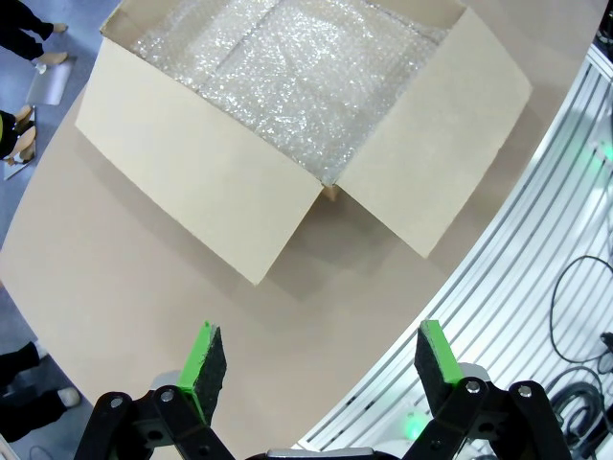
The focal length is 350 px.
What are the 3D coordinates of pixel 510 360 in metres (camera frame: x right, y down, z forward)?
(0.357, 0.220, 0.508)

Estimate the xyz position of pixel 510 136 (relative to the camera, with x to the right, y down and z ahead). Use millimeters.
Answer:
(259, -125, 375)

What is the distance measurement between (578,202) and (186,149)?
0.641 m

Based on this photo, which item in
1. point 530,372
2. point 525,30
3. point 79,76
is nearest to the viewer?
point 525,30

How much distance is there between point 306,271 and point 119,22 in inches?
15.90

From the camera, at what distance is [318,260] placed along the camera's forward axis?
405 mm

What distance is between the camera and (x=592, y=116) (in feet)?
1.586

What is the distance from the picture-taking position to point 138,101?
1.114 ft

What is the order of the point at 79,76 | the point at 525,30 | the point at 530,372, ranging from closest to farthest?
1. the point at 525,30
2. the point at 530,372
3. the point at 79,76

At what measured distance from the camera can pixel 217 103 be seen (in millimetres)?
404

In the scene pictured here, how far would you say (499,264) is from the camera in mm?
518

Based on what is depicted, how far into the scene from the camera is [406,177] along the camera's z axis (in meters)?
0.301

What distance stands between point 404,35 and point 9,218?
2232 mm

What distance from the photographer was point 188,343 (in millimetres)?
424

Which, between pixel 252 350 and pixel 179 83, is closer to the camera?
pixel 179 83

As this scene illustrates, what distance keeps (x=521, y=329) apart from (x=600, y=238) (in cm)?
24.4

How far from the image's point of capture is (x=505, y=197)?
1.232ft

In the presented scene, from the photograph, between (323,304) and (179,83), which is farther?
(323,304)

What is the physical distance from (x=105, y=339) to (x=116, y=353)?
0.026 meters

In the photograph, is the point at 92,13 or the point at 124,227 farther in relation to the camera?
the point at 92,13

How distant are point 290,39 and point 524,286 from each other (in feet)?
1.739

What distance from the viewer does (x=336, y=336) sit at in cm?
40.1

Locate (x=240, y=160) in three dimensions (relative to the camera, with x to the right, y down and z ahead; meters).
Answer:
(-0.061, -0.070, 0.317)
